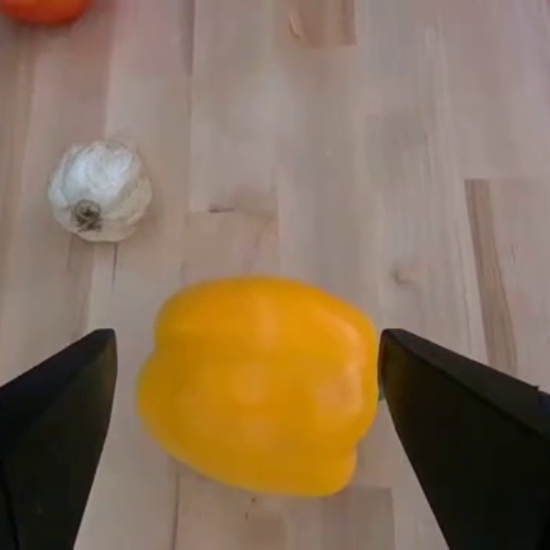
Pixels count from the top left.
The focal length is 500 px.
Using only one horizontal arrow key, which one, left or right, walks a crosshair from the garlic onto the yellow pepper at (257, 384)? right
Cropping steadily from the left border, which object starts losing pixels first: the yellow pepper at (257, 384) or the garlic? the garlic
